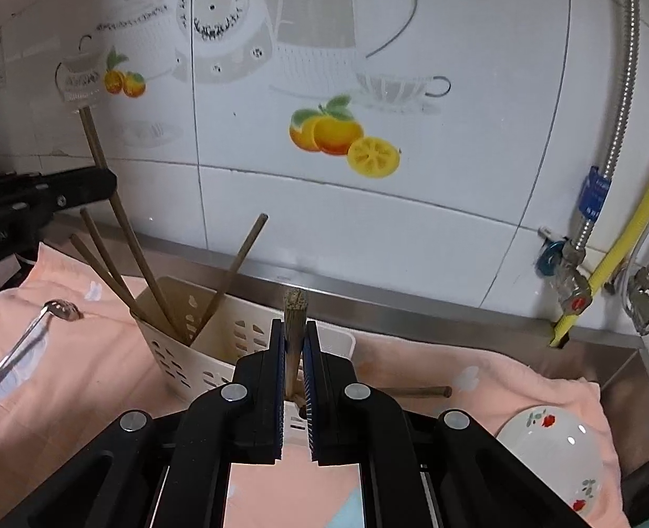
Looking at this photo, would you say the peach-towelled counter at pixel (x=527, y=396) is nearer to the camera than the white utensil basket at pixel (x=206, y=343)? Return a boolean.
False
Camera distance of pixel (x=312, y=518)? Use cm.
About 24.9 cm.
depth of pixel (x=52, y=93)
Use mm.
About 272 mm.
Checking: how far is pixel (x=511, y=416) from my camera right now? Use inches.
About 13.0 in.
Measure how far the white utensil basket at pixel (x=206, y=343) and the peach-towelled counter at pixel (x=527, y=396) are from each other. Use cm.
About 39.0 cm.
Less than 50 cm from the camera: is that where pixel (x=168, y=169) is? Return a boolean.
True
